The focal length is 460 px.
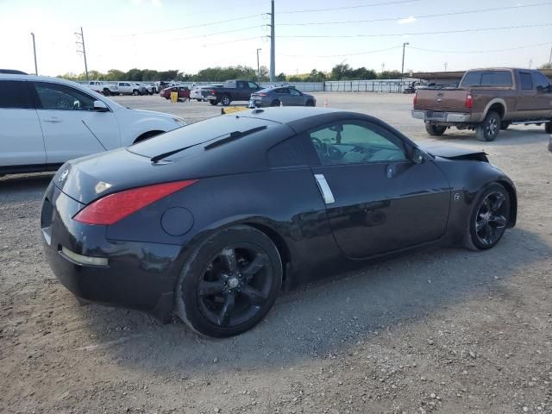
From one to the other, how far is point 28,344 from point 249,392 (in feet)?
4.85

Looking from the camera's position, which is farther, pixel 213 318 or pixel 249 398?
pixel 213 318

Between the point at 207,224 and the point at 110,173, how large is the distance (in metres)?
0.76

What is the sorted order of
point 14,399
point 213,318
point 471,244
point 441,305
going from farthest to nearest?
point 471,244 → point 441,305 → point 213,318 → point 14,399

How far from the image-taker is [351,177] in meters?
3.42

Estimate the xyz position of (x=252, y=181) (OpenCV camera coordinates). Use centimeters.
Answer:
(-16, -17, 298)

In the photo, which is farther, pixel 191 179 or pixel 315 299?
pixel 315 299

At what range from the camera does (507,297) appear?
3.53 m

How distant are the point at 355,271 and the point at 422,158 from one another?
1.12 metres

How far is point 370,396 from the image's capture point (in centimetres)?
245

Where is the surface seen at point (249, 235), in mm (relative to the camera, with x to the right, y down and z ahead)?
(-167, 183, 2895)

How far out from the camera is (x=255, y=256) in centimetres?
298

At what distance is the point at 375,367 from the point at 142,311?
1.42m

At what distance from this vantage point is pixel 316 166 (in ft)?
10.9

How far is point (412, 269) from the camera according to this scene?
13.3 ft

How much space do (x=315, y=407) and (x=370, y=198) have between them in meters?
1.63

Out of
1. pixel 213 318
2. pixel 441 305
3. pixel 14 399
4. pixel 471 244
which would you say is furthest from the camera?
pixel 471 244

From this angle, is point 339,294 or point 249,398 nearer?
point 249,398

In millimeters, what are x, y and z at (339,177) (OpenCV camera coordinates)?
(468, -219, 3365)

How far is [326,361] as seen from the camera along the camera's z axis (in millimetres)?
2734

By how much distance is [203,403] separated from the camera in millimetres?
2385

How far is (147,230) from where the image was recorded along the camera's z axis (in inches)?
103

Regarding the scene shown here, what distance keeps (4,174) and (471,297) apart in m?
6.46
